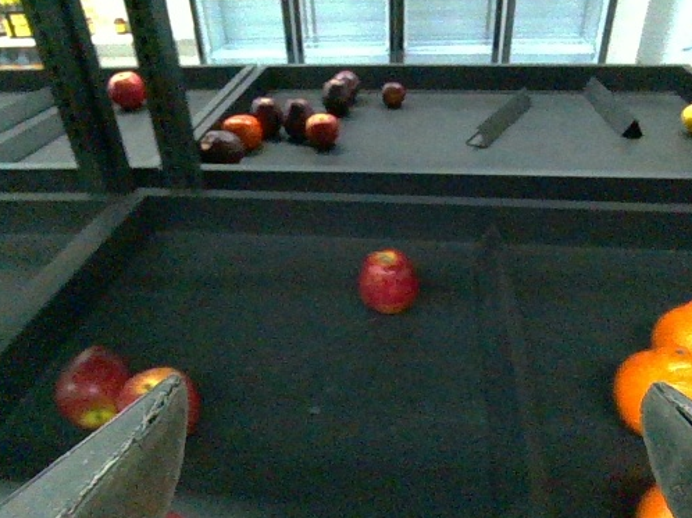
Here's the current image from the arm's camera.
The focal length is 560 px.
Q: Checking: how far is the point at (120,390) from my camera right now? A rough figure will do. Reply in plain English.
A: That's 57 centimetres.
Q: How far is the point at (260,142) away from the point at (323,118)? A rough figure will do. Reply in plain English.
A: Straight line: 15 centimetres.
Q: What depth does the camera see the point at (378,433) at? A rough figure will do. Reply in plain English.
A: It's 59 centimetres away.
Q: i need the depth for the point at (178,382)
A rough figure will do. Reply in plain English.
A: 10 centimetres or so.
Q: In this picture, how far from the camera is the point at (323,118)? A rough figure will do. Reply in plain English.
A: Around 125 centimetres.
